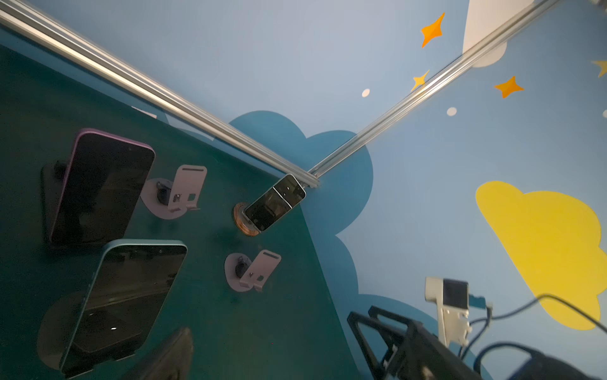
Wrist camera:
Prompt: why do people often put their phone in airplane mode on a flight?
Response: to turn off its cellular signal, as airlines usually ask.

Prompt: So how far away from us is the surface at column 290, row 225 in this picture? In centimeters, please. Round it. Leave out the unit.
Response: 72

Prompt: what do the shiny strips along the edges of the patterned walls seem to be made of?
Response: metal

Prompt: Say which is nearer to the lens: the surface at column 371, row 280 or the surface at column 465, row 223.
Response: surface at column 465, row 223

Prompt: Tell which is farther away: the surface at column 145, row 47 or the surface at column 526, row 165.
Response: surface at column 526, row 165

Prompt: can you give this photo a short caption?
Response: phones and stands on a green surface

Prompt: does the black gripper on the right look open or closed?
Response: open

Prompt: Would the point at column 48, row 184 be farther from the viewpoint than the surface at column 261, row 146? (Y/N)
Response: N.

